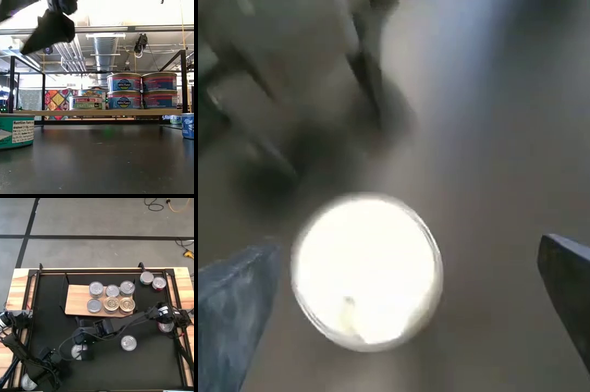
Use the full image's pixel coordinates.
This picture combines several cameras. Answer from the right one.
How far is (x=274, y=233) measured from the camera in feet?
0.826

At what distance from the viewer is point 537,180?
0.843 ft

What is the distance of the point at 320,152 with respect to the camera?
0.268 metres

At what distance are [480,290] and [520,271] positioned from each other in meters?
0.030

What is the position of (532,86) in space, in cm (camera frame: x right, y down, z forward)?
(10.9, -8.6, 27.9)

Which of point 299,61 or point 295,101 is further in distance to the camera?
point 295,101

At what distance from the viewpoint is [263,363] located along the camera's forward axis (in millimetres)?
227

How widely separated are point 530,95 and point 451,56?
0.071 meters

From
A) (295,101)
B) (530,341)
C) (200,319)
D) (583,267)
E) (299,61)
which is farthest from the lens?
(295,101)

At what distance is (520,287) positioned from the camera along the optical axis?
23.6 cm

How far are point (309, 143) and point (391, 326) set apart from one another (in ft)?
0.481

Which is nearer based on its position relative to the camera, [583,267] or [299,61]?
[583,267]

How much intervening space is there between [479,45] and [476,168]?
0.358ft

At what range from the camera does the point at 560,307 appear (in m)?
0.097

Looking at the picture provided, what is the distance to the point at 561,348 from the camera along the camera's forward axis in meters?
0.224

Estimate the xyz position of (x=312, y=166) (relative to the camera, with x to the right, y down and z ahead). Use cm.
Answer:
(-6.1, -2.3, 26.6)

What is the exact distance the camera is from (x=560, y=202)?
0.252 metres
